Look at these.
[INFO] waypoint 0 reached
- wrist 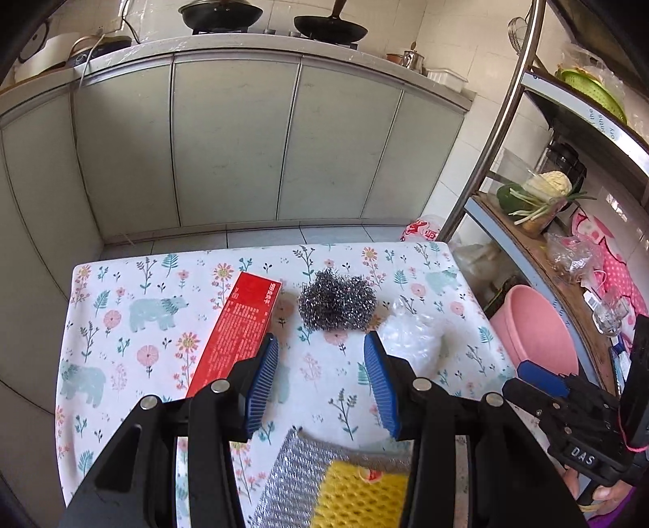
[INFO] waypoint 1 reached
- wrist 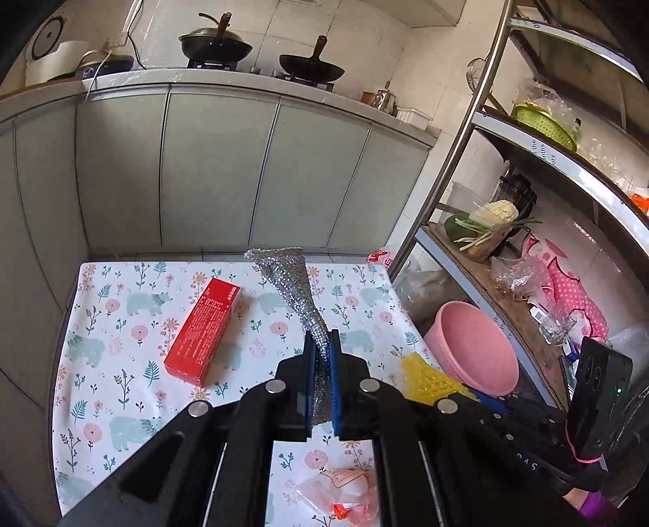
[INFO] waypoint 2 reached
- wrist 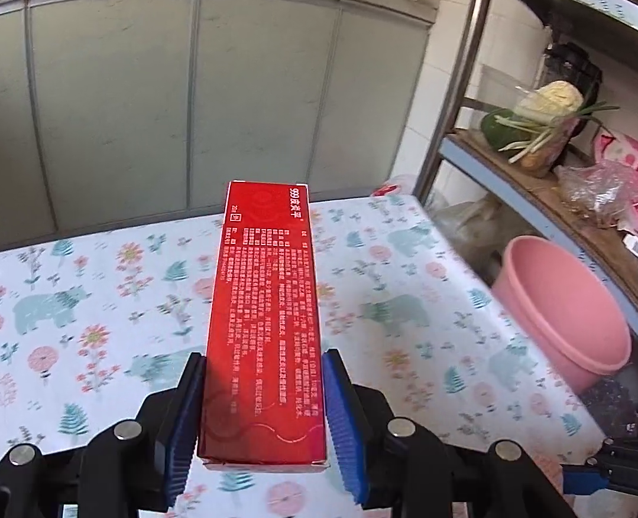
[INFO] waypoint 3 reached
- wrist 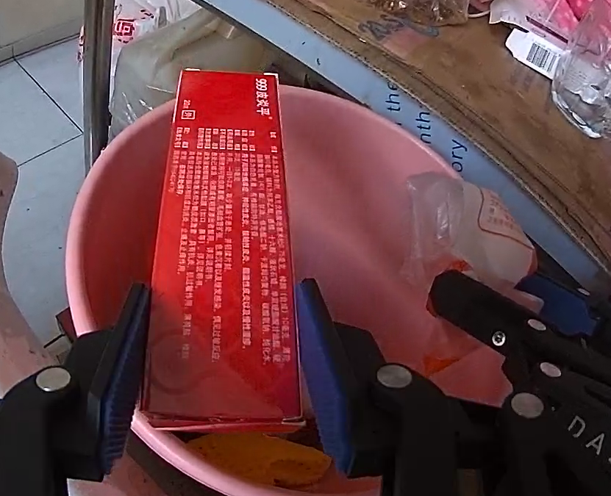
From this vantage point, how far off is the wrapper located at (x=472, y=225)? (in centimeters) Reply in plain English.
16.6 cm, roughly.
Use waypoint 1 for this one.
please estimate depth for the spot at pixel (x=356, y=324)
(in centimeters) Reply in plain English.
35.9 cm or so.
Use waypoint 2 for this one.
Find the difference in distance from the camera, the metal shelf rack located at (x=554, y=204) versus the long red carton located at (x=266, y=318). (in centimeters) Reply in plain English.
That's about 39.2 cm.
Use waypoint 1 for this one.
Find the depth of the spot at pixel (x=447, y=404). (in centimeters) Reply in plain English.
6.8 cm, roughly.
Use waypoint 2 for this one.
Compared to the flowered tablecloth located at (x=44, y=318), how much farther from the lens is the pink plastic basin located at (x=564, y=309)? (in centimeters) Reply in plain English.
26.4 cm more distance.
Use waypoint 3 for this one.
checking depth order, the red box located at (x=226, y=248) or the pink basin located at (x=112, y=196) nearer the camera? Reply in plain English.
Should be the red box.
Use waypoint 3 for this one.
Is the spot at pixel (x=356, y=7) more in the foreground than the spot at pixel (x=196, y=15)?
yes
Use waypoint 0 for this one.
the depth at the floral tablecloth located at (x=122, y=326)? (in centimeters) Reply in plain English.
Somewhere near 18.2 cm.
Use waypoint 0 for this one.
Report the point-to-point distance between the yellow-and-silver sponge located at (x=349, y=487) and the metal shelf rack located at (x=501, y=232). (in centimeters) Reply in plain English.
Best guess: 59.7 cm.
